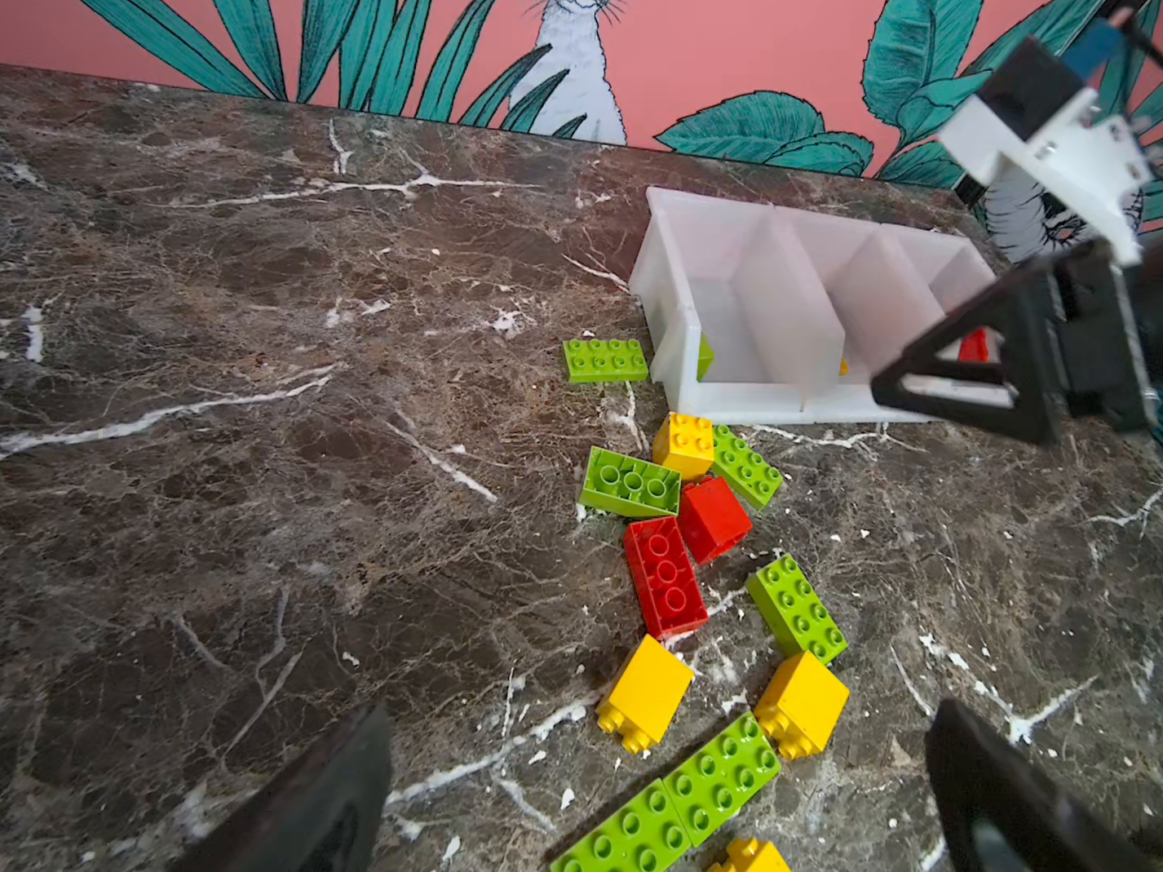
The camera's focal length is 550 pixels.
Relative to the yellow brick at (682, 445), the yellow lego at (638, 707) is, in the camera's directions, 26 mm to the left, 119 mm down and 87 mm back.
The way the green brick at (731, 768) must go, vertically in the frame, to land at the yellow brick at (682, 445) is up.
